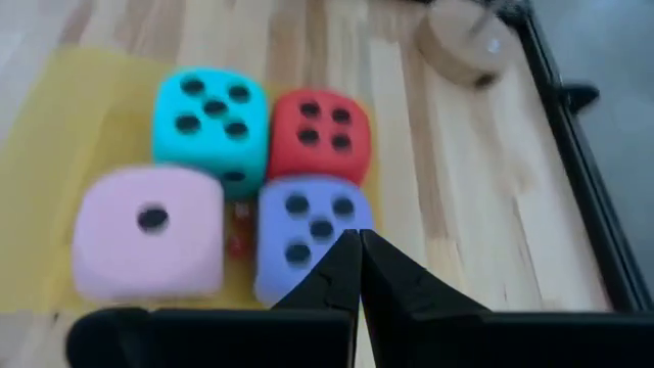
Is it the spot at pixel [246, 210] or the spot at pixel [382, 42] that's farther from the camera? The spot at pixel [382, 42].
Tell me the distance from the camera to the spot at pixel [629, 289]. Approximately 14.2in.
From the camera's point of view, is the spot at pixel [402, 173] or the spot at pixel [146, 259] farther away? The spot at pixel [402, 173].
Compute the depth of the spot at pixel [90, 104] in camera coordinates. Approximately 11.7in.
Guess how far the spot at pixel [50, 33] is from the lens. Approximately 12.4in.
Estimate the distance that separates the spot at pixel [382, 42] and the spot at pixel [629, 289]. Approximately 16.1in.
